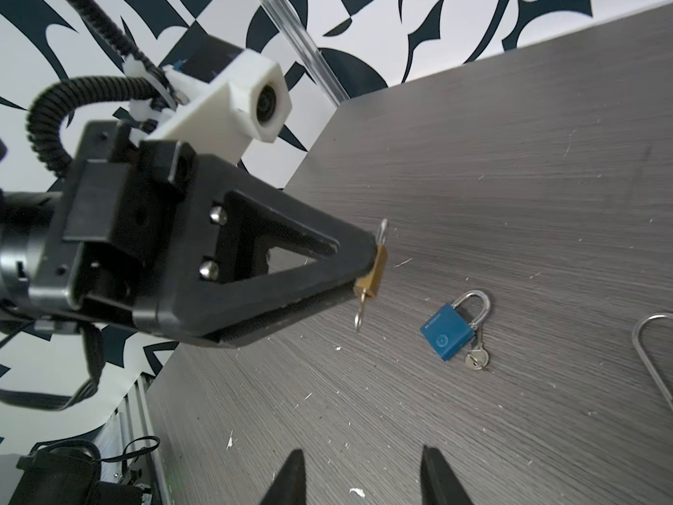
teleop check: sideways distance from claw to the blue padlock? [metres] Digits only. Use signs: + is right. +0.074
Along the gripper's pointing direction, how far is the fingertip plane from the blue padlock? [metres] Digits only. 0.165
